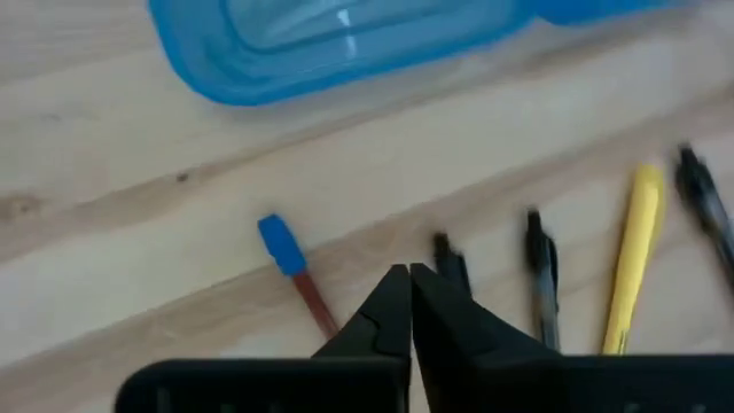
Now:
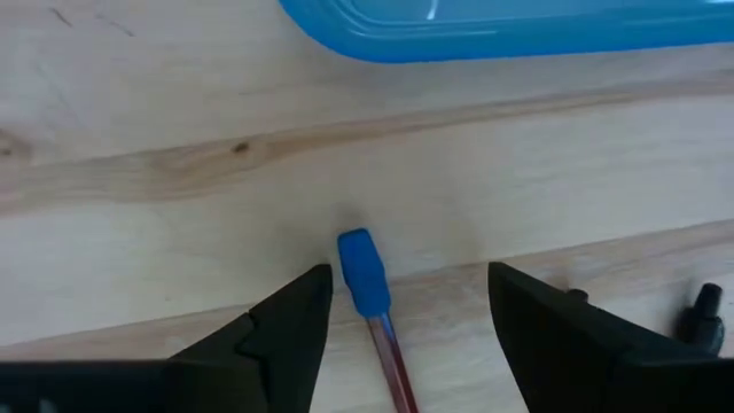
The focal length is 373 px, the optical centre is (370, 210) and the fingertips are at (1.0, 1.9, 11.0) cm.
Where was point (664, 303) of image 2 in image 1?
[511, 230]
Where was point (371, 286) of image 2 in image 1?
[287, 253]
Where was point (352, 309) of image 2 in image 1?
[280, 273]
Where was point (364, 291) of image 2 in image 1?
[283, 258]
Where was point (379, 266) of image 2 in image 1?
[291, 238]
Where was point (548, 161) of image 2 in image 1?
[386, 151]
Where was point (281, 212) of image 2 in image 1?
[220, 214]
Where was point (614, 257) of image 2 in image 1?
[465, 201]
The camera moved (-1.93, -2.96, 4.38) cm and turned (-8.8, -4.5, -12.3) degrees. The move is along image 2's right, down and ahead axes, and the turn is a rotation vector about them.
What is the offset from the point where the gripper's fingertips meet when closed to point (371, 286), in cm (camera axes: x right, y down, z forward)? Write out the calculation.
In image 1: (287, 253)
Lens distortion: small
With the camera's turn undone = (287, 253) rotated by (8.8, 4.5, 12.3) degrees = (316, 180)
Shift in y = 180 − 286 = -106 px
Pixels from centre = 180 − 210 = -30 px
Depth = (focal length × move down − pixels from centre × move ahead) / shift = (373 × (-2.96) − (-30) × 4.38) / (-106) = (-1104.08 − (-131.4)) / (-106) = -972.68 / (-106) = 9.2 cm
Right of the camera = (x − centre x) × depth / focal length = (371 − 370) × 9.2 / 373 = 0.0 cm
Down from the camera = (y − centre y) × depth / focal length = (286 − 210) × 9.2 / 373 = 1.9 cm
From the fingertips = (right, down, depth) − fingertips = (0.0, 1.9, 9.2) − (1.0, 1.9, 11.0) = (-1.0, 0.0, -1.8) cm
Between the fingers? yes
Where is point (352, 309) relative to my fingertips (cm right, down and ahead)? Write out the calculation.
In image 1: (280, 273)
Lens distortion: small
With the camera's turn undone = (280, 273) rotated by (8.8, 4.5, 12.3) degrees = (306, 198)
Shift in y = 198 − 309 = -111 px
Pixels from centre = 198 − 210 = -12 px
Depth = (focal length × move down − pixels from centre × move ahead) / shift = (373 × (-2.96) − (-12) × 4.38) / (-111) = (-1104.08 − (-52.56)) / (-111) = -1051.52 / (-111) = 9.5 cm
Right of the camera = (x − centre x) × depth / focal length = (352 − 370) × 9.5 / 373 = -0.5 cm
Down from the camera = (y − centre y) × depth / focal length = (309 − 210) × 9.5 / 373 = 2.5 cm
From the fingertips = (right, down, depth) − fingertips = (-0.5, 2.5, 9.5) − (1.0, 1.9, 11.0) = (-1.5, 0.6, -1.5) cm
Between the fingers? yes
